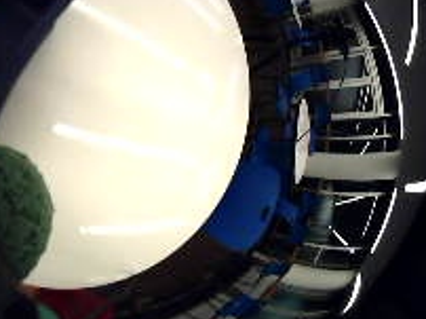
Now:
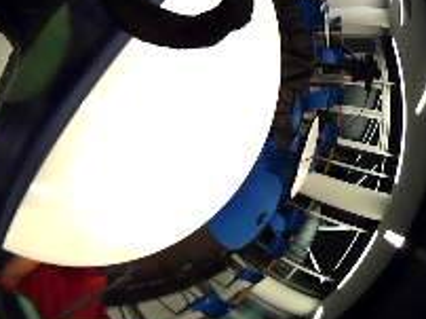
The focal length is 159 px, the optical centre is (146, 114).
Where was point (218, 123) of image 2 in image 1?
[181, 124]
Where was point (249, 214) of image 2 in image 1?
[251, 211]
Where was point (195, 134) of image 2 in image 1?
[155, 139]
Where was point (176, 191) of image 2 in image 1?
[149, 202]
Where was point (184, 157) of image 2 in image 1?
[148, 165]
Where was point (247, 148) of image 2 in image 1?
[226, 145]
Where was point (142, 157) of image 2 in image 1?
[98, 171]
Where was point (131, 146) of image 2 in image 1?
[84, 161]
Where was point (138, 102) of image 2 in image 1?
[81, 115]
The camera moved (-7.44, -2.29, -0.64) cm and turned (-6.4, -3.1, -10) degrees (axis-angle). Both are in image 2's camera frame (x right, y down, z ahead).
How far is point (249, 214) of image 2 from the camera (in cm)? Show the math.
Match in image 1: (251, 211)
Lens distortion: too large to triangulate
Depth by eye ≈ 62.8 cm
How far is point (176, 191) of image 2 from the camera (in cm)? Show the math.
Match in image 1: (149, 202)
Lens distortion: too large to triangulate
Depth by eye ≈ 34.2 cm
